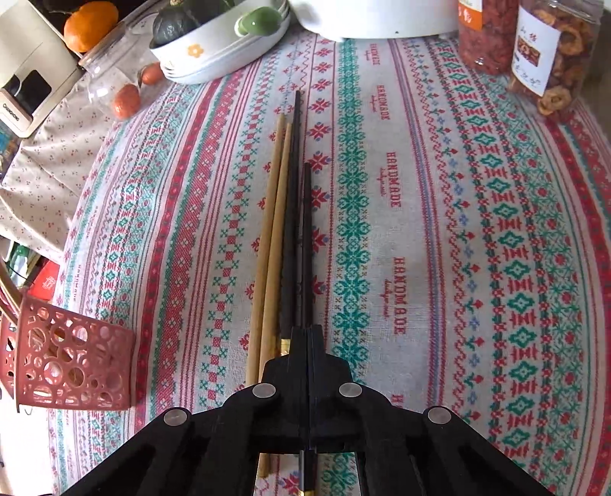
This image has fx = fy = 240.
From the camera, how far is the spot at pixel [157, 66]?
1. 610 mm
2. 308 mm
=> 2
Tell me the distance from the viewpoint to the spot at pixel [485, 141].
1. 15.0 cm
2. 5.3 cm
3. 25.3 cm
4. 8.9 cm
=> 1
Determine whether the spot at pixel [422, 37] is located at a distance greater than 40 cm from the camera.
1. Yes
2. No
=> 2
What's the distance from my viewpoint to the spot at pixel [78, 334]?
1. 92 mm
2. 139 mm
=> 2
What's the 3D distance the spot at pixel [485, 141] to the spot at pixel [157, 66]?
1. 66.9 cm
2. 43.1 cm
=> 2
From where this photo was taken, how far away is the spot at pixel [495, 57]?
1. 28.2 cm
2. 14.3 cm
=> 2
